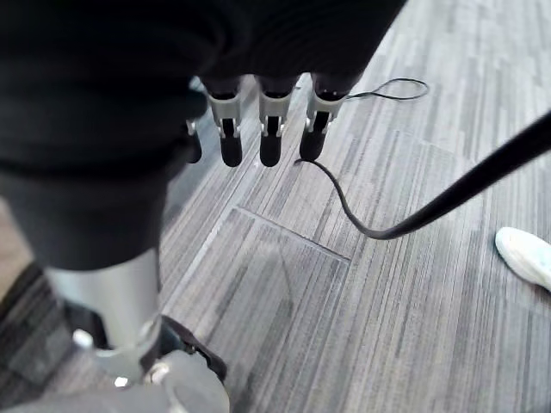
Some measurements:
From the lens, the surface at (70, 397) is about 167 mm away.
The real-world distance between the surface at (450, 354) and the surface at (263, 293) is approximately 389 mm.
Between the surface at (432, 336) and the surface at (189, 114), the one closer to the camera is the surface at (189, 114).
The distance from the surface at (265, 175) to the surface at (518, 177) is 687 mm.
